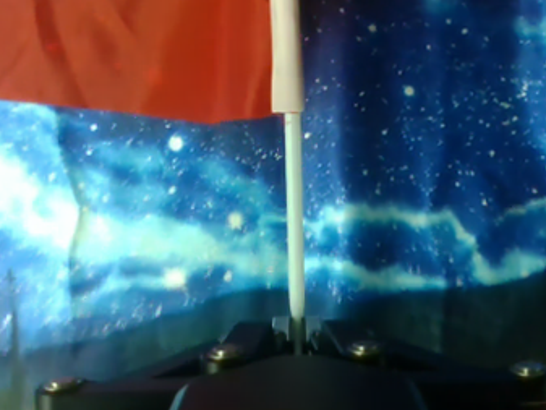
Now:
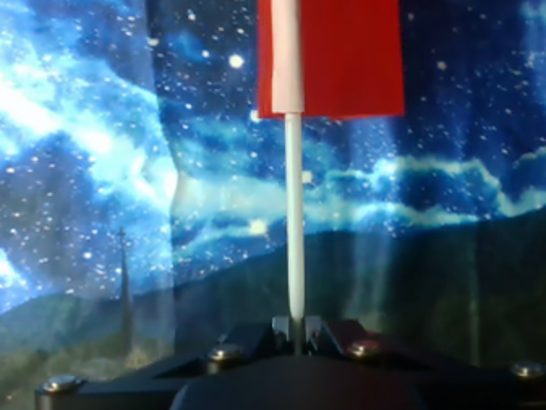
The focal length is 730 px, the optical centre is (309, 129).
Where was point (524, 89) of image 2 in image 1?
[513, 127]
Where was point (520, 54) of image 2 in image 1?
[511, 82]
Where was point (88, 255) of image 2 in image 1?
out of view
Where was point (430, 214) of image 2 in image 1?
[386, 276]
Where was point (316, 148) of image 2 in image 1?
[249, 186]
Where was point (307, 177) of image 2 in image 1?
[236, 222]
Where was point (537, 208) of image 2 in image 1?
[522, 276]
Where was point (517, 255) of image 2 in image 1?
[495, 334]
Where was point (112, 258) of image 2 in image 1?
out of view
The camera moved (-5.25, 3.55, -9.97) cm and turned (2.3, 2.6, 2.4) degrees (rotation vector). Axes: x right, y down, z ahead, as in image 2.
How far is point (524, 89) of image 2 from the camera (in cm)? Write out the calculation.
In image 1: (513, 127)
Lens distortion: small
Without the rotation = (513, 127) rotated by (-2.3, -2.6, -2.4) degrees = (478, 148)
Parallax in y = 148 - 89 = 59 px
Pixels from centre = 148 - 129 = 19 px
Depth = (focal length × move down - pixels from centre × move ahead) / parallax = (730 × 3.55 - 19 × (-9.97)) / 59 = (2591.5 - (-189.43)) / 59 = 2780.93 / 59 = 47.1 cm
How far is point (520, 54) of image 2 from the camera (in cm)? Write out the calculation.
In image 1: (511, 82)
Lens distortion: small
Without the rotation = (511, 82) rotated by (-2.3, -2.6, -2.4) degrees = (474, 104)
Parallax in y = 104 - 54 = 50 px
Pixels from centre = 104 - 129 = -25 px
Depth = (focal length × move down - pixels from centre × move ahead) / parallax = (730 × 3.55 - (-25) × (-9.97)) / 50 = (2591.5 - 249.25) / 50 = 2342.25 / 50 = 46.8 cm
